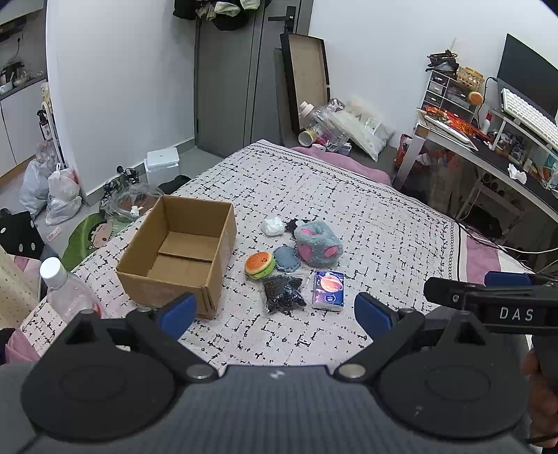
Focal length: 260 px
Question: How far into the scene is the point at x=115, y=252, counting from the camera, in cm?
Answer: 46.1 centimetres.

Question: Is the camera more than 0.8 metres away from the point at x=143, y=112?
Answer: Yes.

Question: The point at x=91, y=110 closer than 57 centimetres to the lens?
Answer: No.

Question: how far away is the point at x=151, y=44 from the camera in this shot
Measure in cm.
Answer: 105.0 centimetres.

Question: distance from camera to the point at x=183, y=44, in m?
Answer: 1.218 metres.

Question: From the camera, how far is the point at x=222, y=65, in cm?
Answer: 130.7 centimetres.

